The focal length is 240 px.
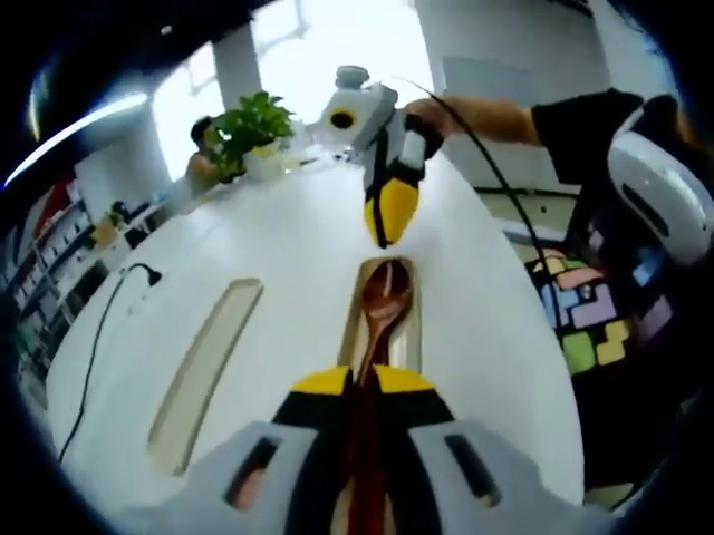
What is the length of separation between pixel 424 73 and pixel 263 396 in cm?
254.8

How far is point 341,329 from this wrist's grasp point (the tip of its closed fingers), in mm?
70

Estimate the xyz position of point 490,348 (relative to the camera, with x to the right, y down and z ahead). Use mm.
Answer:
(95, 63, 148)

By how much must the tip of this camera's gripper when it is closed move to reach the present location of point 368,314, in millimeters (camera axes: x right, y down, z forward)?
(7, -11, 53)

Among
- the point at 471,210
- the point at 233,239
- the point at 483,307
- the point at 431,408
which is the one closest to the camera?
the point at 431,408

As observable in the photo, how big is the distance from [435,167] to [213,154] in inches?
32.13

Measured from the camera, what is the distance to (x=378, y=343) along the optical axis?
0.161m

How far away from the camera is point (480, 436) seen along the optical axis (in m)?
0.047

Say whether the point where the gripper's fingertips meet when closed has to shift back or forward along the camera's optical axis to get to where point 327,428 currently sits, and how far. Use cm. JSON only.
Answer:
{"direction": "back", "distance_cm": 6.6}

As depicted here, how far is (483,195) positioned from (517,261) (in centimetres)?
224.5

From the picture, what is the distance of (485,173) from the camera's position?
1963 millimetres

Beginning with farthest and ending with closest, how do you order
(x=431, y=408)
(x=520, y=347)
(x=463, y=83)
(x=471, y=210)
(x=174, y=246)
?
(x=463, y=83), (x=174, y=246), (x=471, y=210), (x=520, y=347), (x=431, y=408)

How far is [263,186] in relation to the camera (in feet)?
2.367

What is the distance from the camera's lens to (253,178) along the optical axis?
2.738ft

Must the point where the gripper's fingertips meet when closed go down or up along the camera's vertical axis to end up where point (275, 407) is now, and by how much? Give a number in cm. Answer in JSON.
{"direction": "down", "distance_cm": 5.5}

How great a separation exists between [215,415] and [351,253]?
23.0 centimetres

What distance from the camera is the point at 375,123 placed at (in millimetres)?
209

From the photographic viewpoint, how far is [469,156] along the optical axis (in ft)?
6.266

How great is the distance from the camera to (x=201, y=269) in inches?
12.94

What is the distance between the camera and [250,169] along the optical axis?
2.616 feet

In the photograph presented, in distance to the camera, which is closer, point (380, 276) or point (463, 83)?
point (380, 276)

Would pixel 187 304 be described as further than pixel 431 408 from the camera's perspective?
Yes

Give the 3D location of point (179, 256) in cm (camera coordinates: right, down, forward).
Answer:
(-41.3, -1.6, 40.1)

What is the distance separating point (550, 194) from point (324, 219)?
2682 mm

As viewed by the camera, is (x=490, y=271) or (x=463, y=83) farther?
(x=463, y=83)

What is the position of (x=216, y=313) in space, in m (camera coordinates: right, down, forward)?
(-0.173, 0.059, 0.232)

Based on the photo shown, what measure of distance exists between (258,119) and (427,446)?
1001 mm
